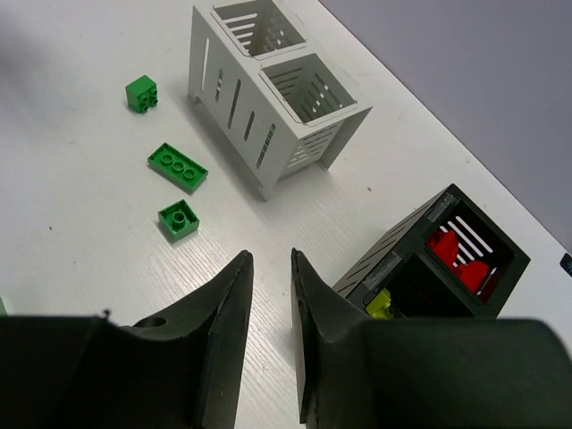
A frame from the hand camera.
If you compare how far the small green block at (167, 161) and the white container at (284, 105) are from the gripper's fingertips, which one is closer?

white container

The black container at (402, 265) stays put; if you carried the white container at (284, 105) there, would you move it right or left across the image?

right

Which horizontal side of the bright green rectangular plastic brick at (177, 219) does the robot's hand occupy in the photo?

right

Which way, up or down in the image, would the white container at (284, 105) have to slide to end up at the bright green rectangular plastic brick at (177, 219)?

down

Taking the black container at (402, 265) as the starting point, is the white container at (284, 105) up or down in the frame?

up

